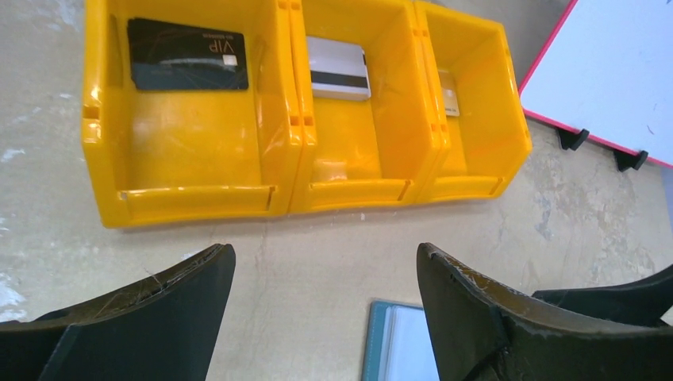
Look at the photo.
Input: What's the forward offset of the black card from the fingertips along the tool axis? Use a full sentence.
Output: The along-axis distance from the fingertips to the black card works out to 0.186 metres.
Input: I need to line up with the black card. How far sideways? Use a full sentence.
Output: Centering the tool tip on the black card calls for a sideways translation of 0.119 metres to the left.
